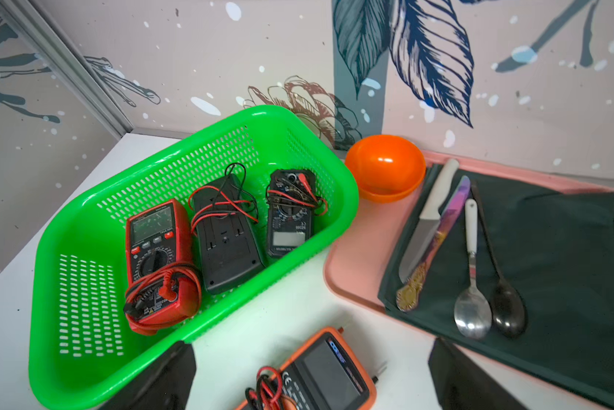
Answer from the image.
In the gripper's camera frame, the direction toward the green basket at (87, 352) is down.
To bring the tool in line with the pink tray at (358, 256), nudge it right.
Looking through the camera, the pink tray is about thirty-five centimetres away.
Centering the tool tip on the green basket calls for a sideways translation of twenty-five centimetres left.
